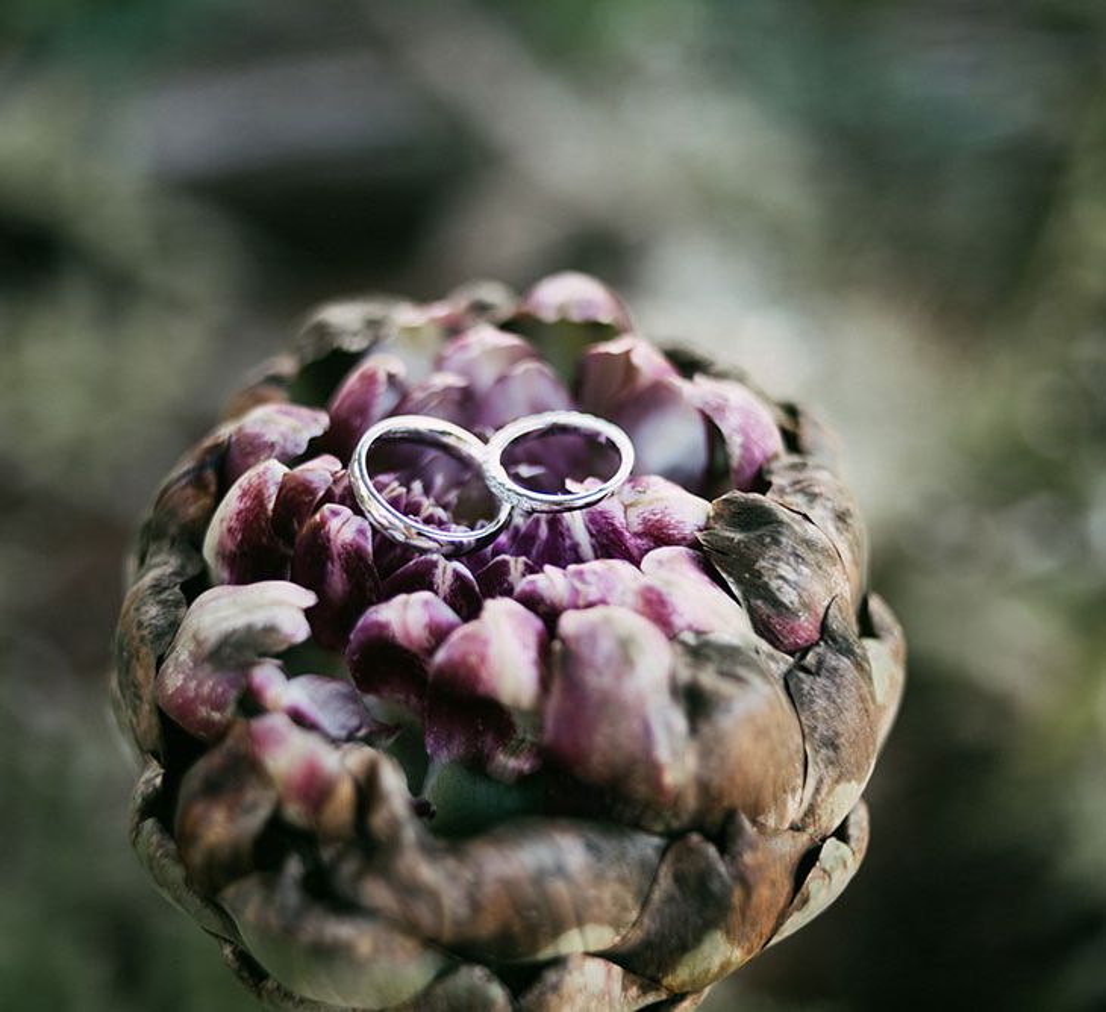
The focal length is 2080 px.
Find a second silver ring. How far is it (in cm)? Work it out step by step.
Position in the image: (555, 427)
Edge pixels: (484, 471), (632, 449)
Size in pixels = sqrt((632 - 484)^2 + (471 - 449)^2) = 150 px
True size: about 2.0 cm
Depth = focal length * true size / size in pixels = 2080 * 2.0 / 150 = 27.7 cm
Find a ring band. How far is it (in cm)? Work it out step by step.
Position in the image: (400, 518)
Edge pixels: (376, 423), (471, 550)
Size in pixels = sqrt((471 - 376)^2 + (550 - 423)^2) = 159 px
True size: about 2.1 cm
Depth = focal length * true size / size in pixels = 2080 * 2.1 / 159 = 27.5 cm
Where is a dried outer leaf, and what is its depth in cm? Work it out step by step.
Position in the image: (511, 885)
Edge pixels: (338, 891), (650, 882)
Size in pixels = sqrt((650 - 338)^2 + (891 - 882)^2) = 312 px
True size: about 3.7 cm
Depth = focal length * true size / size in pixels = 2080 * 3.7 / 312 = 24.7 cm
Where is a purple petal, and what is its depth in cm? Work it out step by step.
Position in the image: (615, 705)
Edge pixels: (591, 608), (638, 797)
Size in pixels = sqrt((638 - 591)^2 + (797 - 608)^2) = 195 px
True size: about 2.3 cm
Depth = focal length * true size / size in pixels = 2080 * 2.3 / 195 = 24.5 cm
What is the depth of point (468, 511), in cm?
29.2
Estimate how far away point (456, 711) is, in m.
0.254
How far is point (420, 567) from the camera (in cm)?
26.4
